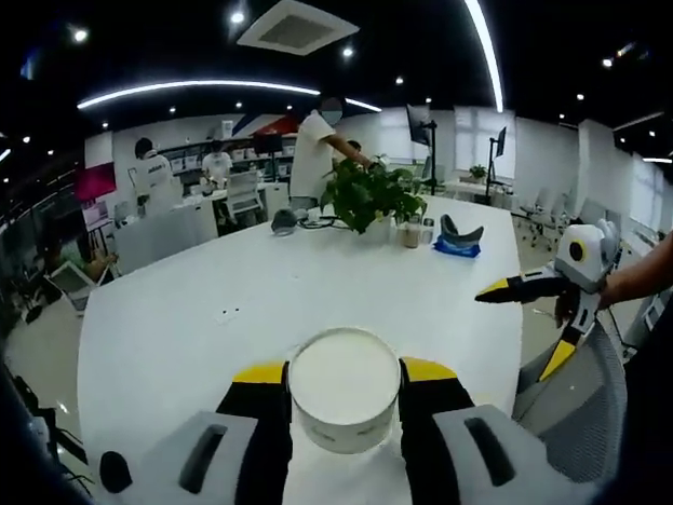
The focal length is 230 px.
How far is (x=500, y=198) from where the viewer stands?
8.134ft

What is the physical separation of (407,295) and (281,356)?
1.100 feet

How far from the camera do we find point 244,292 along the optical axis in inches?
22.71

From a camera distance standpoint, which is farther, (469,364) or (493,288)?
(469,364)

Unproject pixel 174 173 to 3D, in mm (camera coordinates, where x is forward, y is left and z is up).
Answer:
(3696, 3409, 1664)

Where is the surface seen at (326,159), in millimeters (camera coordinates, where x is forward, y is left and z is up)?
(1526, 71, 662)

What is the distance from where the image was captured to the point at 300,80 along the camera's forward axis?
359.1 cm

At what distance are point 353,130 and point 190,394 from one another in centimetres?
682.7

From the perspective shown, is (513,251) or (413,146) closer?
(513,251)

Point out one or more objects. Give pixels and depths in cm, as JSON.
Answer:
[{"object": "paper cup", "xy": [344, 386], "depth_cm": 8.8}]

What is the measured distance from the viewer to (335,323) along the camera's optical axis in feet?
1.53

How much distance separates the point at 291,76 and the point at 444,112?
3.77 metres

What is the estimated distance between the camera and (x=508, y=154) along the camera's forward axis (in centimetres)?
388.0

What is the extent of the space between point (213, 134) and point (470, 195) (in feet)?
18.45

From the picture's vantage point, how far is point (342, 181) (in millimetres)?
757

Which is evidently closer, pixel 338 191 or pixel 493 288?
pixel 493 288

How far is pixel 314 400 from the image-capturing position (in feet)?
0.28

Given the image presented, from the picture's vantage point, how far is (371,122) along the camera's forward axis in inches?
219.25
